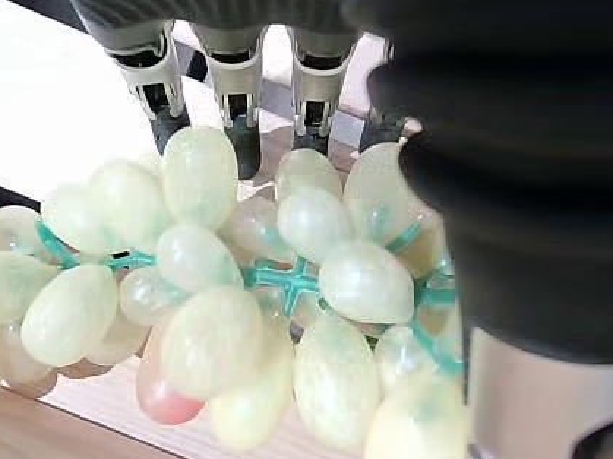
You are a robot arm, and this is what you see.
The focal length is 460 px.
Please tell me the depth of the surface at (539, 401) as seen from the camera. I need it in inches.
Roughly 2.9 in.
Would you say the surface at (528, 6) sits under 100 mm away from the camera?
Yes
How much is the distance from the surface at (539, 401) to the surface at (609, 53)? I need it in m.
That's roughly 0.054 m.
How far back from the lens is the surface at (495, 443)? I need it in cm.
The camera is 7.9 cm from the surface at (495, 443).
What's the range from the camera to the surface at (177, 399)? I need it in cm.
9.9 cm or so.
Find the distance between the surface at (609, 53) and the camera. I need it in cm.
Approximately 4.4 cm.
